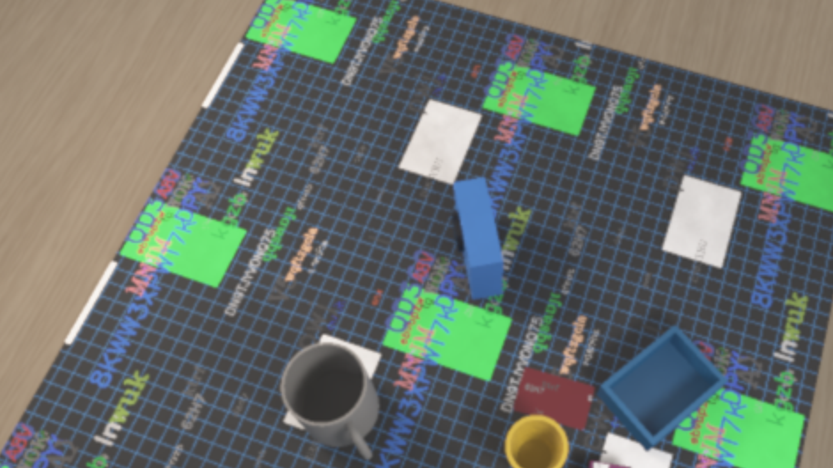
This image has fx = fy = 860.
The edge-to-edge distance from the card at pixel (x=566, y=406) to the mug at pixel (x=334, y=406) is 156 mm.
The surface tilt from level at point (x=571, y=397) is 0°.
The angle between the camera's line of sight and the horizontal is 64°.
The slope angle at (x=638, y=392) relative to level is 0°.
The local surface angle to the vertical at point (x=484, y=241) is 90°.
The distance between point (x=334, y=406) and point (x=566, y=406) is 270 mm.
